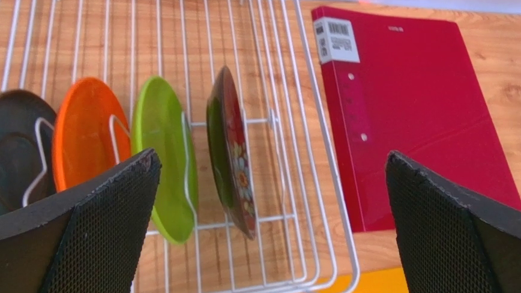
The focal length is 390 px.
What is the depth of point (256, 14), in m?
0.54
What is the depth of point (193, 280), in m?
0.38
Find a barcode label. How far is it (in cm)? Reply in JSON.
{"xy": [337, 39], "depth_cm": 54.2}
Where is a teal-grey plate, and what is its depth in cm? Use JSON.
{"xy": [6, 154], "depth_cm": 30.2}
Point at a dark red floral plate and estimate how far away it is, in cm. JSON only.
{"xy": [230, 149], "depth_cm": 29.3}
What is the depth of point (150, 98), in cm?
32.2
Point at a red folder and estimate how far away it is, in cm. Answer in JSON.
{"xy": [416, 123], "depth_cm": 51.7}
